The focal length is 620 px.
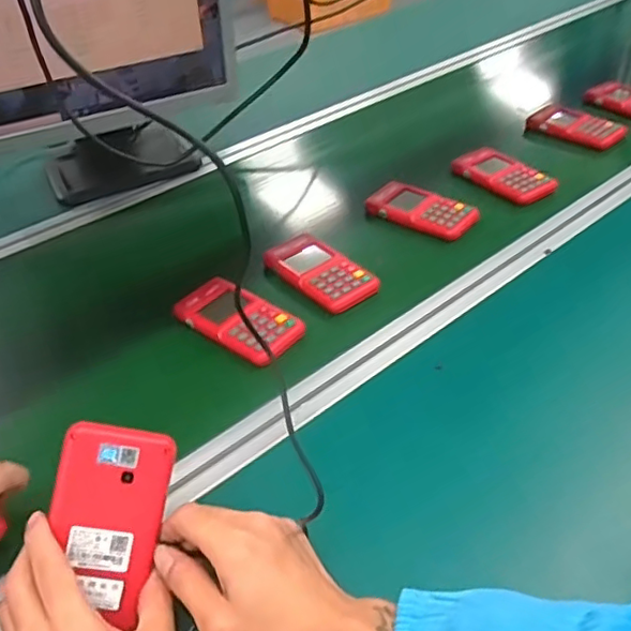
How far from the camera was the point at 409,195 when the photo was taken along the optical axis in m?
0.784

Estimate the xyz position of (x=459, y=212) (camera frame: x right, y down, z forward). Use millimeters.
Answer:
(169, -121, 742)

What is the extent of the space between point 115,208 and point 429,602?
61.2cm

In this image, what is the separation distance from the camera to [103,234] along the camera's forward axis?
2.598 ft

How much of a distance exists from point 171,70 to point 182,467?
0.549 m

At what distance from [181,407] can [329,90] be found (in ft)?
2.939

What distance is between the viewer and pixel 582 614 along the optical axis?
0.357 m

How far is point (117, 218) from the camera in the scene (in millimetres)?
795

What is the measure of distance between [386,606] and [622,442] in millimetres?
331

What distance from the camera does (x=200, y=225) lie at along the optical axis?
82.5 centimetres

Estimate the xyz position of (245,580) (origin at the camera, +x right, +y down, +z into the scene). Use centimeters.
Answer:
(-4.0, 15.3, 35.8)

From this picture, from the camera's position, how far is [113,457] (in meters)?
0.393

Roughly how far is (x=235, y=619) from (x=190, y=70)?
694 millimetres

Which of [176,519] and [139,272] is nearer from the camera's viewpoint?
[176,519]

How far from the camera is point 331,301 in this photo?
0.647 meters

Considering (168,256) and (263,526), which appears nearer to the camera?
(263,526)

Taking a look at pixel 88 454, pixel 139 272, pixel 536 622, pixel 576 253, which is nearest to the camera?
pixel 536 622

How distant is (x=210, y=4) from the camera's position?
2.570 feet

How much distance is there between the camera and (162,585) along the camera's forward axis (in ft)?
1.280

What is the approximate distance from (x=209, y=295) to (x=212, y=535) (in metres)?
0.325

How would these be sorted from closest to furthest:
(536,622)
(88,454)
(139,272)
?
(536,622)
(88,454)
(139,272)

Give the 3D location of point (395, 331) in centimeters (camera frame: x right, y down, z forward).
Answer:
(8.1, 1.6, 62.8)

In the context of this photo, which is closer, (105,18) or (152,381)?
(105,18)
